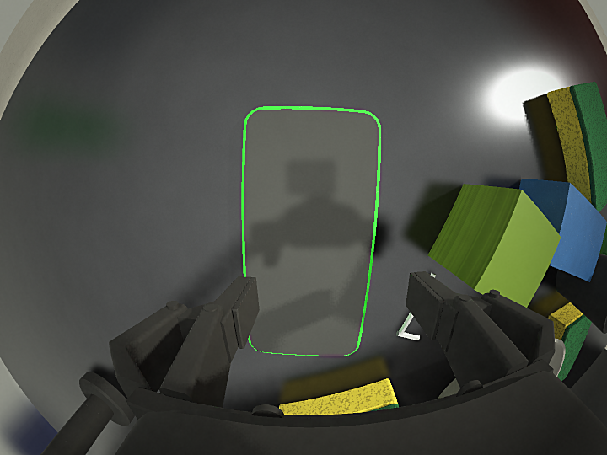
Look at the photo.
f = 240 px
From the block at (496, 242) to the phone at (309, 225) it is 9.7 cm.
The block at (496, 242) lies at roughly 8.7 cm from the camera.
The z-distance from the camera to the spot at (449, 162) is 12.9 cm.
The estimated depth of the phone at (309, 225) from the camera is 13.2 cm.
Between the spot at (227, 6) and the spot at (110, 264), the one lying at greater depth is the spot at (110, 264).
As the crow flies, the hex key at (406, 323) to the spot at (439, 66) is 17.7 cm.
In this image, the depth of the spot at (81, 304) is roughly 16.4 cm.
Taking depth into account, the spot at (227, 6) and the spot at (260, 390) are 29.7 cm apart.
